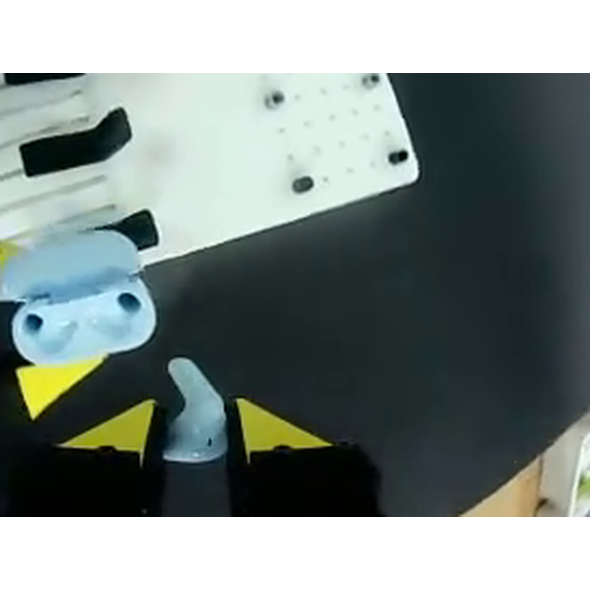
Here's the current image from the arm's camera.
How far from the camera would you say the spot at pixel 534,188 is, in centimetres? Close to 38.3 centimetres.
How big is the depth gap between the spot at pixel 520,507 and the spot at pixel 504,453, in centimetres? Approximately 99.9 centimetres.
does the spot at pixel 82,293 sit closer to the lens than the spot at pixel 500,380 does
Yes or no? Yes.
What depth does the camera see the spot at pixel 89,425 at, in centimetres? About 26.7 centimetres.
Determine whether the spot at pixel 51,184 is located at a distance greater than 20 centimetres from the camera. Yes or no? Yes.
